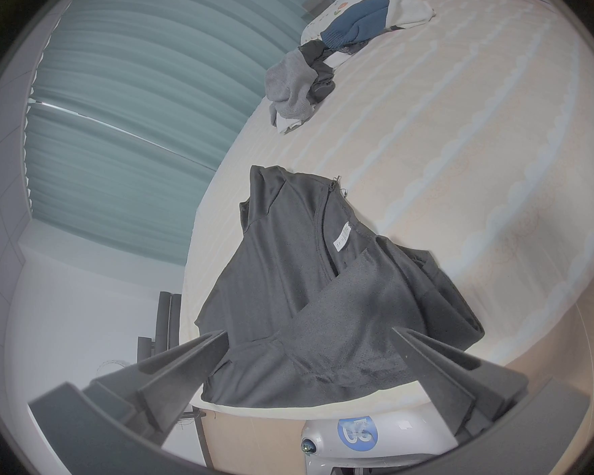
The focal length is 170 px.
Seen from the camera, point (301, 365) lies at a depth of 5.9 inches.
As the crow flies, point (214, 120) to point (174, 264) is 81.1 inches.
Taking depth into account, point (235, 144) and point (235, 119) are 18.4 inches apart.
